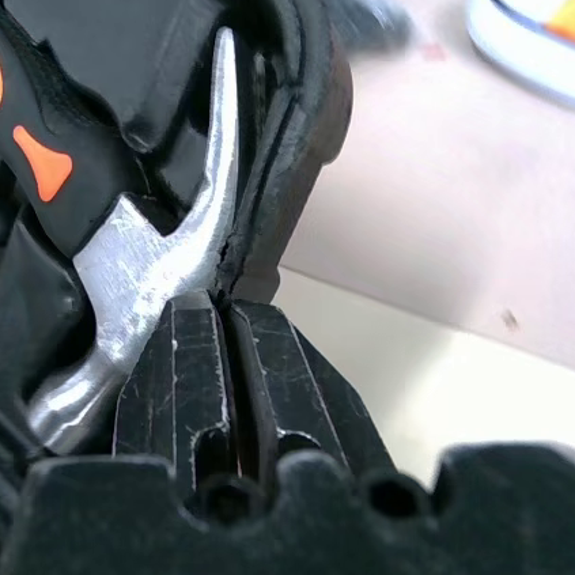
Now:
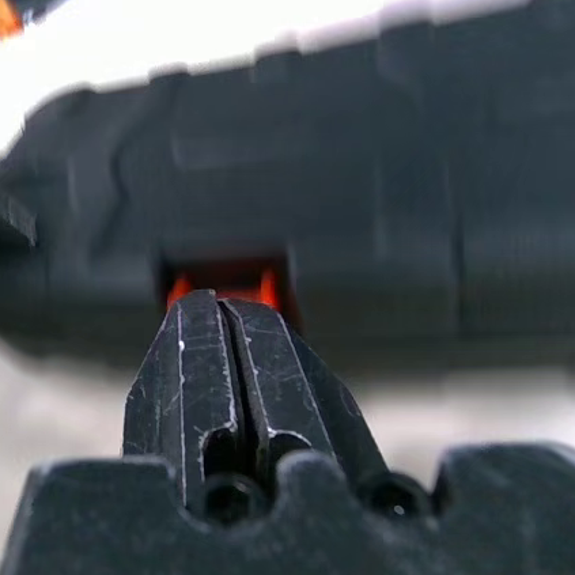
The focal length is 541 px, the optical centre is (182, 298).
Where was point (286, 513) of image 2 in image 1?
on the gripper
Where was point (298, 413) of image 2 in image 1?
on the gripper
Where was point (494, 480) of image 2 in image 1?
on the gripper
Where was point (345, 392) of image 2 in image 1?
on the gripper
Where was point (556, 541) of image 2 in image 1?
on the gripper
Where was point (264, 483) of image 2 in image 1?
on the gripper
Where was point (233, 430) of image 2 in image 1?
on the gripper
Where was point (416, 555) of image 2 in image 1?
on the gripper
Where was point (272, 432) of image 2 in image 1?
on the gripper
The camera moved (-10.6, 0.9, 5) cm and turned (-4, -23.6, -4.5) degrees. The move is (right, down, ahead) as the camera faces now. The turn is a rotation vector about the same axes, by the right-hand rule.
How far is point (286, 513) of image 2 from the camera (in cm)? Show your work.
Same point in image 1: it moves with the camera, so can't triangulate
Estimated depth ≈ 5.0 cm
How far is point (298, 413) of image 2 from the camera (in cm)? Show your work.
Same point in image 1: it moves with the camera, so can't triangulate
Estimated depth ≈ 6.2 cm
